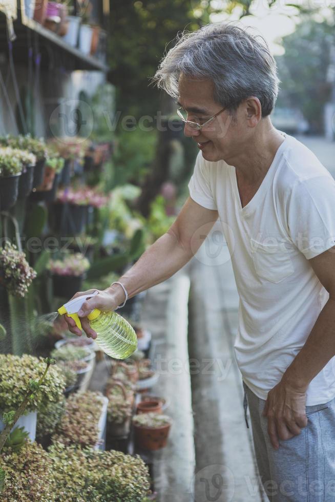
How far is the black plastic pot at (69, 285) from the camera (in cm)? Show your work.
Opposite edges: (52, 285), (81, 285)
Real span ≈ 19.6 cm
Span in the image = 81 - 52 = 29 px
Focal length ≈ 550 px
Depth = focal length · real span / span in the image = 550 · 19.6 / 29 = 371.7 cm
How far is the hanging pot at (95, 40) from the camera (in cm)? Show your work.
Opposite edges: (96, 25), (94, 54)
Real span ≈ 28.6 cm
Span in the image = √((96 - 94)² + (54 - 25)²) = 29 px
Depth = focal length · real span / span in the image = 550 · 28.6 / 29 = 542.4 cm
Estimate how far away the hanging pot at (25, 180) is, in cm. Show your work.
Opposite edges: (27, 166), (24, 198)
Real span ≈ 16.0 cm
Span in the image = √((27 - 24)² + (198 - 166)²) = 32 px
Depth = focal length · real span / span in the image = 550 · 16.0 / 32 = 275.0 cm
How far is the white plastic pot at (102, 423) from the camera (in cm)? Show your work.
Opposite edges: (103, 396), (99, 450)
Real span ≈ 27.1 cm
Span in the image = √((103 - 99)² + (450 - 396)²) = 54 px
Depth = focal length · real span / span in the image = 550 · 27.1 / 54 = 276.0 cm
